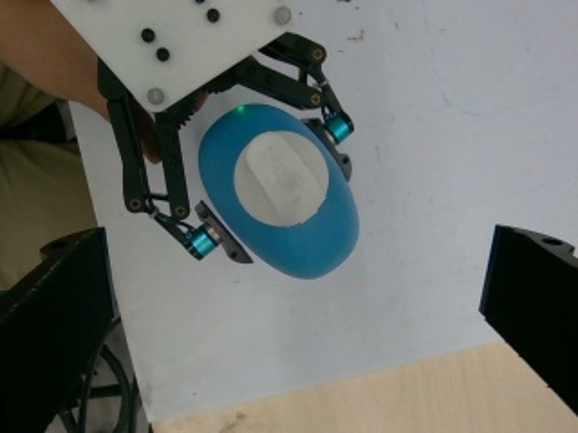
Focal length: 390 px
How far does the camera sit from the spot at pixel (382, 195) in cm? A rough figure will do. 34 cm
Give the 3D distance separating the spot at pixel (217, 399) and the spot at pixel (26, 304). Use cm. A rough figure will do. 29 cm
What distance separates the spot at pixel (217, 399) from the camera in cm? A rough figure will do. 32 cm
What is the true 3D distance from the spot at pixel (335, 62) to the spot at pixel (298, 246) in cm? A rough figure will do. 22 cm
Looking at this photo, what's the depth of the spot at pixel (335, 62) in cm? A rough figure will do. 33 cm
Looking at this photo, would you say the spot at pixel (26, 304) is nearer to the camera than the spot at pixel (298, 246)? yep
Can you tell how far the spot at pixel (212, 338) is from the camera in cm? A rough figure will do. 32 cm
